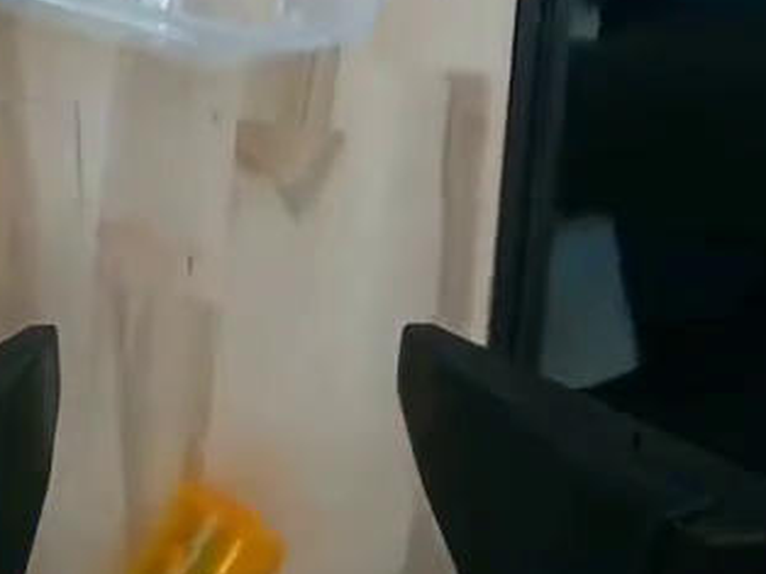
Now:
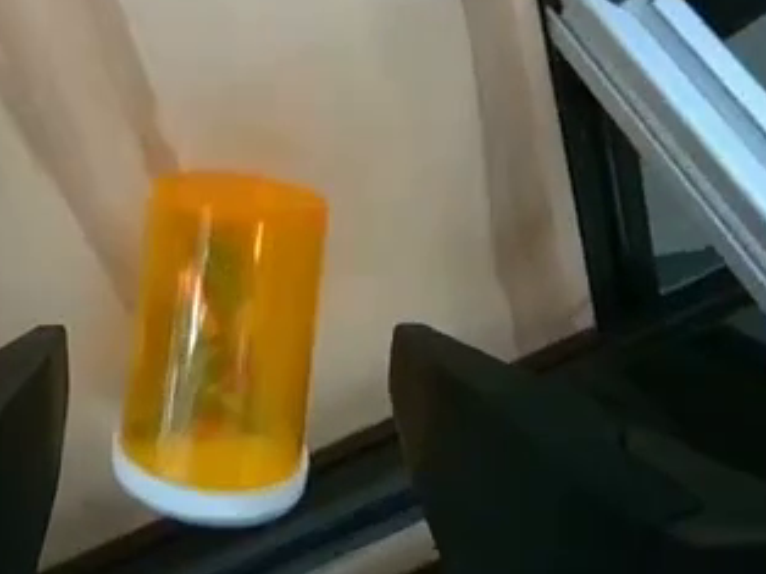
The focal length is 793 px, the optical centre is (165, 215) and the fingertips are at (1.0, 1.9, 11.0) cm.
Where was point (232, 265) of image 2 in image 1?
[211, 562]
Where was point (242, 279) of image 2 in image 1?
out of view
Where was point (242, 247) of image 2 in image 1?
[221, 551]
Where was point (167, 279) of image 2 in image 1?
[165, 547]
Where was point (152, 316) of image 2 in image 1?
[143, 571]
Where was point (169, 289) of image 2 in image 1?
[163, 555]
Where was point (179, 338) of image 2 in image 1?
out of view
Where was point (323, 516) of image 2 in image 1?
out of view
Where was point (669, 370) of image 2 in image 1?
out of view
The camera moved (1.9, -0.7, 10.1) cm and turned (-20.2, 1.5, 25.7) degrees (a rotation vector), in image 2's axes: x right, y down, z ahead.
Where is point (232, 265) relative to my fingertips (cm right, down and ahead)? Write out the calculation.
Match in image 1: (211, 562)
Lens distortion: small
With the camera's turn undone = (211, 562) rotated by (20.2, -1.5, -25.7) degrees = (263, 226)
Disparity in y = 226 - 265 = -39 px
Pixels from centre = 226 - 215 = 11 px
Depth = (focal length * move down - pixels from centre * move ahead) / disparity = (793 * (-0.7) - 11 * 10.1) / (-39) = (-555.1 - 111.1) / (-39) = -666.2 / (-39) = 17.1 cm
Right of the camera = (x - centre x) * depth / focal length = (232 - 165) * 17.1 / 793 = 1.4 cm
Down from the camera = (y - centre y) * depth / focal length = (265 - 215) * 17.1 / 793 = 1.1 cm
From the fingertips = (right, down, depth) - fingertips = (1.4, 1.1, 17.1) - (1.0, 1.9, 11.0) = (0.4, -0.8, 6.1) cm
Between the fingers? no
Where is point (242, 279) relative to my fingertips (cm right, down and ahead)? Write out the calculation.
Match in image 1: out of view, so can't triangulate
Estimated depth ~ 17.1 cm
Right of the camera = (x - centre x) * depth / focal length = (242 - 165) * 17.1 / 793 = 1.7 cm
Down from the camera = (y - centre y) * depth / focal length = (279 - 215) * 17.1 / 793 = 1.4 cm
From the fingertips = (right, down, depth) - fingertips = (1.7, 1.4, 17.1) - (1.0, 1.9, 11.0) = (0.7, -0.5, 6.1) cm
Between the fingers? no
